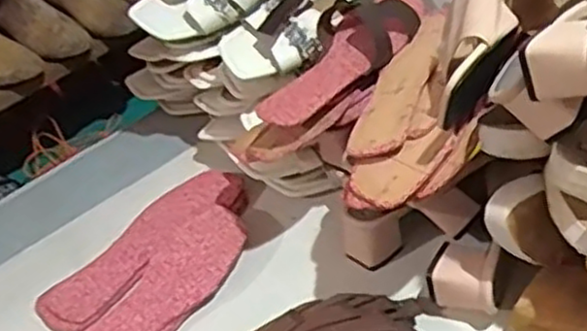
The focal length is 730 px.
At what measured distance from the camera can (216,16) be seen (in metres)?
0.864

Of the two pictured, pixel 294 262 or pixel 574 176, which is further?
pixel 294 262

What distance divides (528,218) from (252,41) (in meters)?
0.380

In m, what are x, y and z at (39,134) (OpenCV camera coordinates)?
(-0.400, -0.050, 1.245)

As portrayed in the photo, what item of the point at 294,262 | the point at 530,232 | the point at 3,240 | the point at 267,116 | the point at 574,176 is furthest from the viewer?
the point at 3,240

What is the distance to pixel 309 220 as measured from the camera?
33.18 inches

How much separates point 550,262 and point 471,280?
0.074m

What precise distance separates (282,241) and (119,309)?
0.184m

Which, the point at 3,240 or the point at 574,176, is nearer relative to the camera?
the point at 574,176

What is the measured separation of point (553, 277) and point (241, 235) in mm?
337

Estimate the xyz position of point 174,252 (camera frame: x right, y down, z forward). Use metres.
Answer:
(-0.124, 0.093, 0.803)

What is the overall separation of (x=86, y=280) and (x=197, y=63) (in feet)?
0.916

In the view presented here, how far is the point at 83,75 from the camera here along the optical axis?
119.4 cm

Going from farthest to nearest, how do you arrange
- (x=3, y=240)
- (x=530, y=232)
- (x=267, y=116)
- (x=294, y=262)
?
1. (x=3, y=240)
2. (x=294, y=262)
3. (x=267, y=116)
4. (x=530, y=232)

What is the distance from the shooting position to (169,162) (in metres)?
0.981

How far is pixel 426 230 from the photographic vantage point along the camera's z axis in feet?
2.543

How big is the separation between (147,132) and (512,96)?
0.638 metres

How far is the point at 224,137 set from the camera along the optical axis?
912 mm

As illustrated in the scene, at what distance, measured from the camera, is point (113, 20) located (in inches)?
46.19

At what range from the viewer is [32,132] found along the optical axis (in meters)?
1.237

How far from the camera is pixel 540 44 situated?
49.4 cm

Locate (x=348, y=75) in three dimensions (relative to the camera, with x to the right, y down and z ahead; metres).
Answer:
(0.055, -0.088, 0.714)
